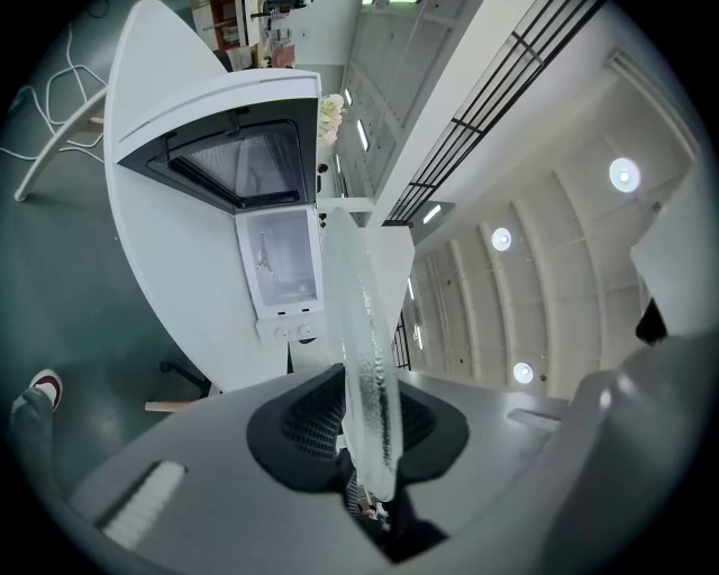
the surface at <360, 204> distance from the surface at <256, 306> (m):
2.9
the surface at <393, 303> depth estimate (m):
3.1
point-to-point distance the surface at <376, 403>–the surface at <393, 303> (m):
3.1
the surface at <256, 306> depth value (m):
0.5
